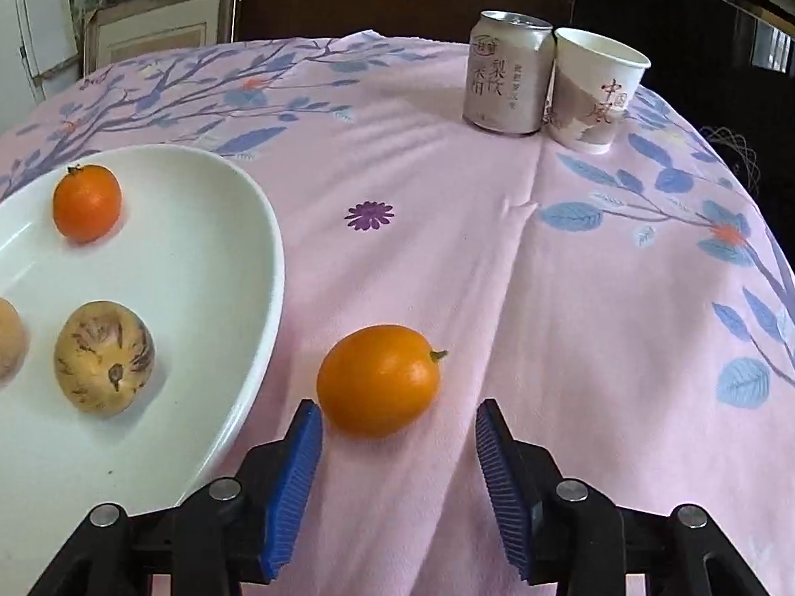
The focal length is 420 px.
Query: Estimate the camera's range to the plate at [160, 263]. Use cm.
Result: 18.3 cm
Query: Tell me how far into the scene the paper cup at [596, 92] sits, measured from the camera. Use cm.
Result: 24.0 cm
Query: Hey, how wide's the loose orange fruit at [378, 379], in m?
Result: 0.035 m
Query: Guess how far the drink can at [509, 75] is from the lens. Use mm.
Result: 258 mm
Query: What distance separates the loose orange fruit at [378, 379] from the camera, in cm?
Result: 12.3 cm
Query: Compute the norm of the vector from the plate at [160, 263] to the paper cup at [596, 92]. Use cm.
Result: 28.9 cm
